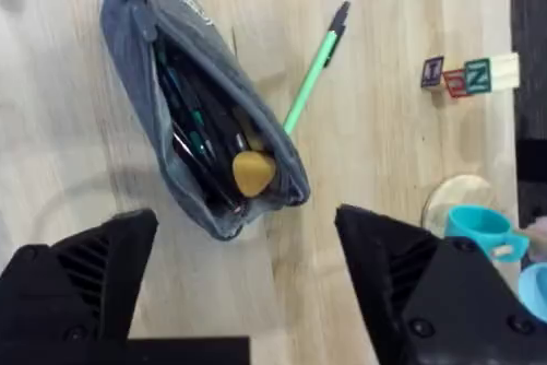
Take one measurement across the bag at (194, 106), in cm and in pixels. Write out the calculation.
True size: about 8.8 cm
Edges: (146, 130), (248, 80)
Apparent size = sqrt((248 - 146)^2 + (130 - 80)^2) = 114 px
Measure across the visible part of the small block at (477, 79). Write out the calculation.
True size: about 3.0 cm
Edges: (476, 60), (479, 93)
Apparent size = sqrt((479 - 476)^2 + (93 - 60)^2) = 33 px
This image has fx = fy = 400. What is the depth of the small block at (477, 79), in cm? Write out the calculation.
Distance from the camera = focal length * true size / apparent size = 400 * 3.0 / 33 = 36.4 cm
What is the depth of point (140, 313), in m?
0.39
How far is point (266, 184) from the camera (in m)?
0.37
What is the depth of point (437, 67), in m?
0.40
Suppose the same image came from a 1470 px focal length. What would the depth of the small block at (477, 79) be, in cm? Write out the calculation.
Distance from the camera = focal length * true size / apparent size = 1470 * 3.0 / 33 = 133.6 cm
